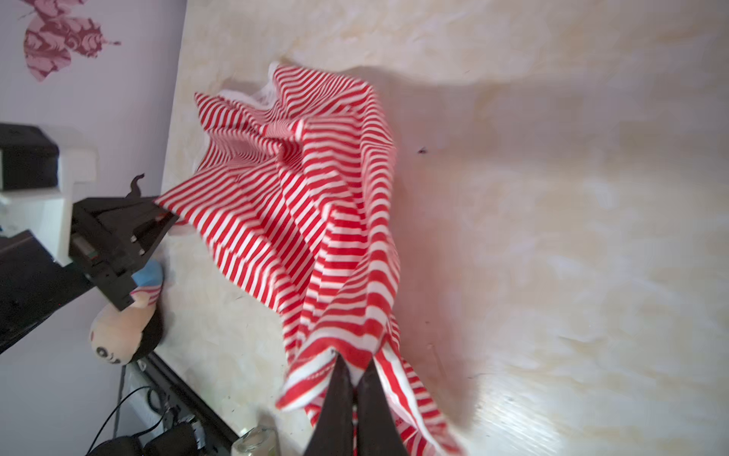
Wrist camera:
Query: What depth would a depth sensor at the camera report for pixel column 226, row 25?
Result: 17.5 inches.
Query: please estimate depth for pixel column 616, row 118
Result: About 7.5 inches.
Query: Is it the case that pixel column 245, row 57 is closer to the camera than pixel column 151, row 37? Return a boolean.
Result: true
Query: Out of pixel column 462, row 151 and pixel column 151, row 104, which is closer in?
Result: Pixel column 462, row 151, I think.
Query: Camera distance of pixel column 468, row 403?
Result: Looks like 9.0 inches.
